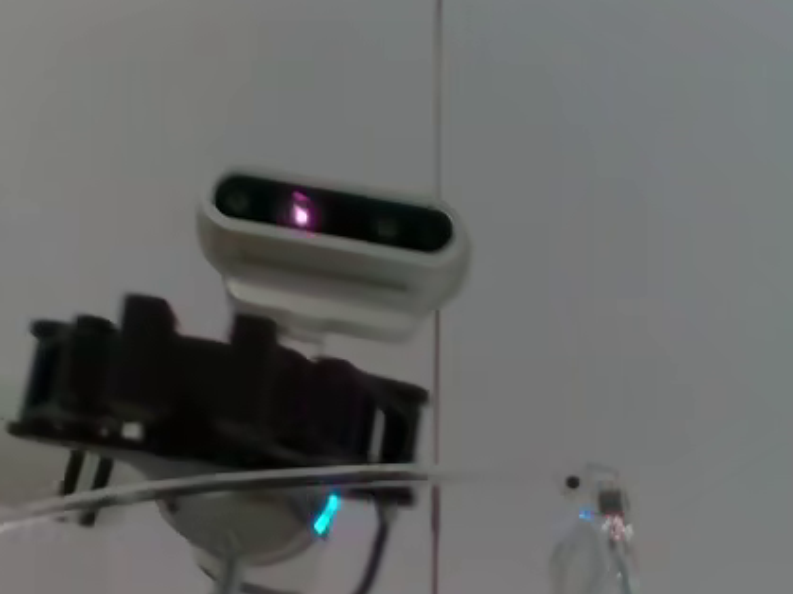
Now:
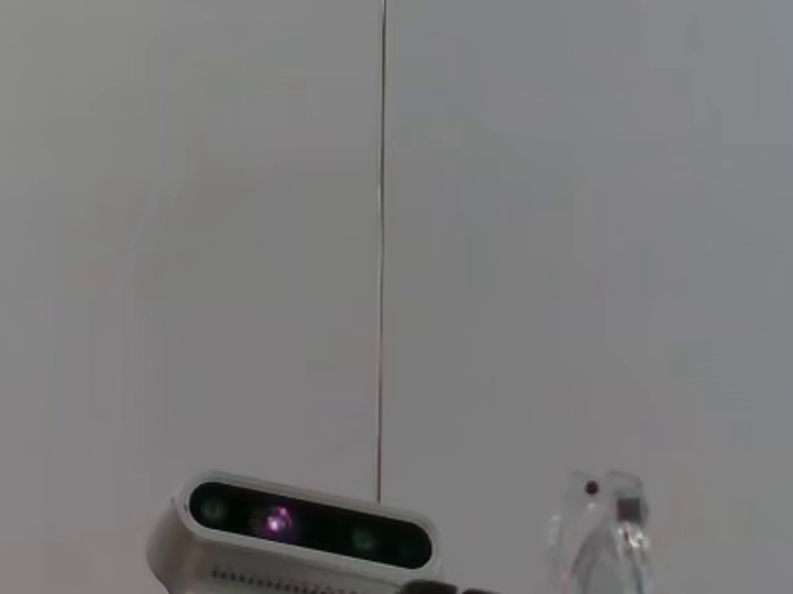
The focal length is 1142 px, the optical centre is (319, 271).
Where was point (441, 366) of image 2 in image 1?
[495, 188]
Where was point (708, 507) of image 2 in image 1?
[751, 321]
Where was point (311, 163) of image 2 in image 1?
out of view
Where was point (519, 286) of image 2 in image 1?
[574, 108]
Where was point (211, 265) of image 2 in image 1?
[267, 90]
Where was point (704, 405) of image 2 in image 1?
[754, 223]
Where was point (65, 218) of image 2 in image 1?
[122, 44]
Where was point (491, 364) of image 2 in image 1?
[543, 185]
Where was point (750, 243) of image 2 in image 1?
out of view
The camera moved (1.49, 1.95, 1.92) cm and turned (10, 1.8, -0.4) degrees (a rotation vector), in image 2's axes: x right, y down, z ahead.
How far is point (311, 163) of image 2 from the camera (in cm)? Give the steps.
Match in image 1: out of view, so can't triangulate
Estimated depth ≈ 85.0 cm
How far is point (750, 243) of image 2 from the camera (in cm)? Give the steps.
Match in image 1: out of view, so can't triangulate
Estimated depth ≈ 84.7 cm
